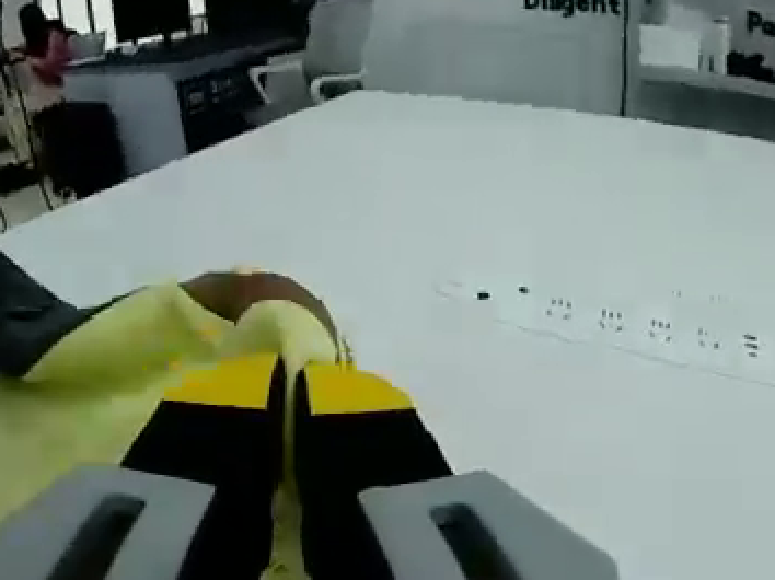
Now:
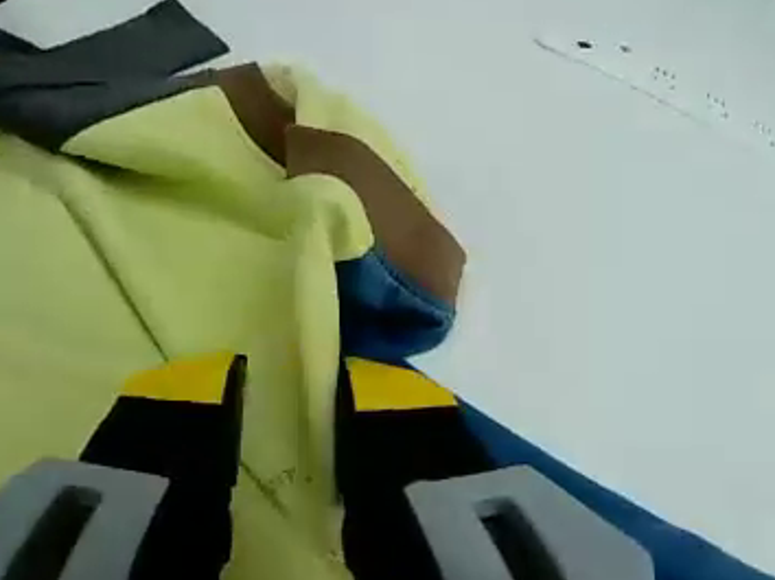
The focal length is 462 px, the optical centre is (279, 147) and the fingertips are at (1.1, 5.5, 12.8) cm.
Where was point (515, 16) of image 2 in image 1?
[424, 261]
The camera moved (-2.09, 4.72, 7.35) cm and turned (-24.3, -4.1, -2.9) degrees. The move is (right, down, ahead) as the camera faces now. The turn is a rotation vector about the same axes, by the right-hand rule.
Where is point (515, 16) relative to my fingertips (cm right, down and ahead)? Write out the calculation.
In image 1: (424, 261)
Lens distortion: too large to triangulate
Depth ≈ 27.9 cm
Right of the camera ≈ 16.2 cm
Down from the camera ≈ -9.0 cm
From the fingertips = (right, down, depth) - fingertips = (16.2, -9.0, 27.9) - (1.1, 5.5, 12.8) = (15.1, -14.5, 15.1) cm
Would the fingertips close on that exact spot? no
